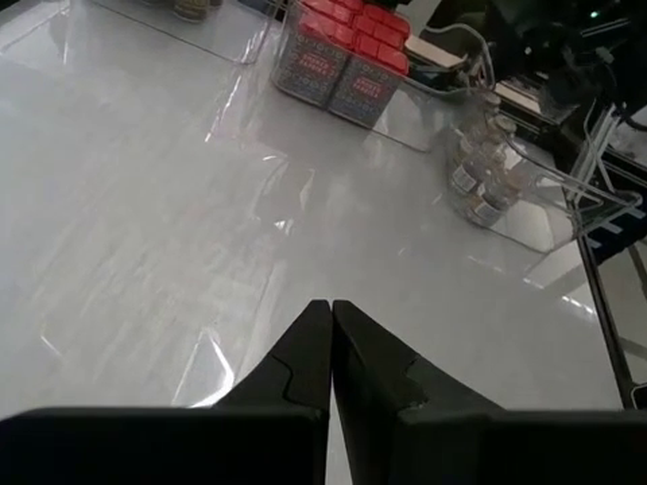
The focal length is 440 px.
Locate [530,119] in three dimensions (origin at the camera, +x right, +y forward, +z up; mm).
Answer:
(324, 707, 194)

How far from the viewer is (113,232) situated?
327 mm

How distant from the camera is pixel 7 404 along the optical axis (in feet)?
0.777

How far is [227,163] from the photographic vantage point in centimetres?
41.7

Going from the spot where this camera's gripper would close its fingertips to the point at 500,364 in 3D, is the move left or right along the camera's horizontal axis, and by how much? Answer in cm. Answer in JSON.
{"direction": "right", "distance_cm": 15.8}

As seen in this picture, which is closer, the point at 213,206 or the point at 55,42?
the point at 213,206

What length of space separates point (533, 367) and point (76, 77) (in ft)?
1.693

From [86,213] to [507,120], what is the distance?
0.461 metres

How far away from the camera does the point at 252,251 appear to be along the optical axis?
0.369 meters

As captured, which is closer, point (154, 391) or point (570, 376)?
point (154, 391)

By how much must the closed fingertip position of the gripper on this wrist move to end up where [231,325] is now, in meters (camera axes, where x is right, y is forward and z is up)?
(-0.072, 0.212, -0.042)

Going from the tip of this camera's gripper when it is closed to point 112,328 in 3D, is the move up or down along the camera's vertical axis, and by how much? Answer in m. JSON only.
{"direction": "down", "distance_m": 0.038}

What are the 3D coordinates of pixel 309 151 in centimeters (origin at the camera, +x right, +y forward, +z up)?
(-1.6, 47.6, 9.9)

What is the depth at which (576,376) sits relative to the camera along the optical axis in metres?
0.434

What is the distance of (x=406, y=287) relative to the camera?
1.360 ft

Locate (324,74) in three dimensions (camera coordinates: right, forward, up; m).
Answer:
(0.000, 0.499, 0.191)

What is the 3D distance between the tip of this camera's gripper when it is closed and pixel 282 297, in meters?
0.248

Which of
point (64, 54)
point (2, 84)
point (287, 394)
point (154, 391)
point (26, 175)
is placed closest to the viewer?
point (287, 394)

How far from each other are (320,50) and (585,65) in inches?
10.93

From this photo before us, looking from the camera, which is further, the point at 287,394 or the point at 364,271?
the point at 364,271

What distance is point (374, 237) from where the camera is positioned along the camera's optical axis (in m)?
0.437

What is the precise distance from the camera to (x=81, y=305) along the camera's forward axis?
286 mm

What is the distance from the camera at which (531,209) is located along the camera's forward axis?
0.582m

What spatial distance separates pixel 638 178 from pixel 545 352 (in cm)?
45.8

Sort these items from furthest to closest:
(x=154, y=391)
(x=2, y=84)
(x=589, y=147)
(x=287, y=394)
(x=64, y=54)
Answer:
(x=589, y=147)
(x=64, y=54)
(x=2, y=84)
(x=154, y=391)
(x=287, y=394)

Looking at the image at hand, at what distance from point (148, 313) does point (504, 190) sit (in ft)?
1.245

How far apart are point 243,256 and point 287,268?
39mm
